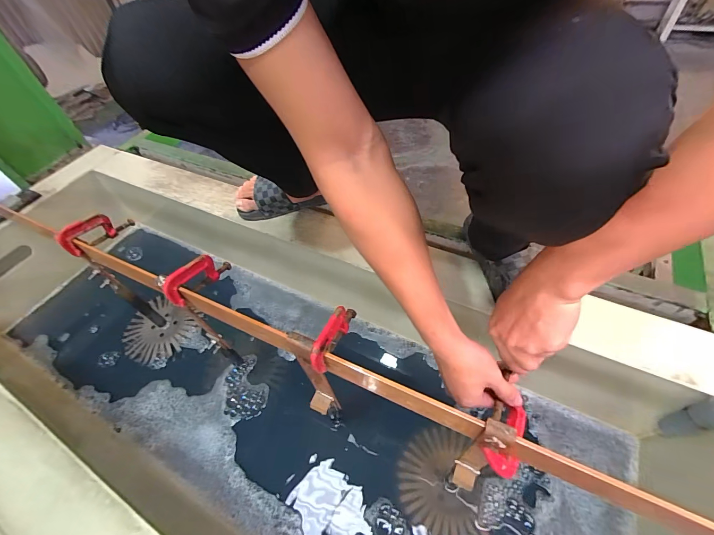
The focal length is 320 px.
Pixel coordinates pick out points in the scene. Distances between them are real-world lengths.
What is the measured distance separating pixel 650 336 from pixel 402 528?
51.6cm

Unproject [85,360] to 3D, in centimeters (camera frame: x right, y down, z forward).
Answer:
(-84.0, 28.9, 100.4)

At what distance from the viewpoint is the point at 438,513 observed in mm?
620

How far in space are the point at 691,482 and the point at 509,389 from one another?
40.3 cm

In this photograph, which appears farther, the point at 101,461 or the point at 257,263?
the point at 257,263

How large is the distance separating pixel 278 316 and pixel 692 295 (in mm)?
827

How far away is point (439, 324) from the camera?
1.144 feet

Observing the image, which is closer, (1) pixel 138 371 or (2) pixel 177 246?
(1) pixel 138 371

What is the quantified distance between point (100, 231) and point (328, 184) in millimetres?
612

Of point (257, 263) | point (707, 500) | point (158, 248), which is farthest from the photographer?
point (158, 248)

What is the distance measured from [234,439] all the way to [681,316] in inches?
33.37

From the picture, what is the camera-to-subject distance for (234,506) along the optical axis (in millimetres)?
604

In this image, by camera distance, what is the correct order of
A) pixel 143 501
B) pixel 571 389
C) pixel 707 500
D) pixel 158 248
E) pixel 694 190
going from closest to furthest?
pixel 694 190 < pixel 707 500 < pixel 143 501 < pixel 571 389 < pixel 158 248

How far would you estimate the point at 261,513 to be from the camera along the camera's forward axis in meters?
0.596

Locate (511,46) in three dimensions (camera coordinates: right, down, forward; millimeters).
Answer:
(180, -256, 376)

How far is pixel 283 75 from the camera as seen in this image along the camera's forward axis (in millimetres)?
237

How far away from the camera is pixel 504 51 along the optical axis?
384 millimetres

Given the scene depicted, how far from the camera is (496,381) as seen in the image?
0.372m

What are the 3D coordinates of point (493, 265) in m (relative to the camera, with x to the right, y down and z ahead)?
(0.229, -0.004, 0.545)

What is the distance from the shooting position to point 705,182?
226mm

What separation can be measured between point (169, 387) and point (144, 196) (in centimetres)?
61.8

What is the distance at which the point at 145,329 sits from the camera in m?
0.882

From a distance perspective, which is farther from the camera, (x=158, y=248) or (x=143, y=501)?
(x=158, y=248)
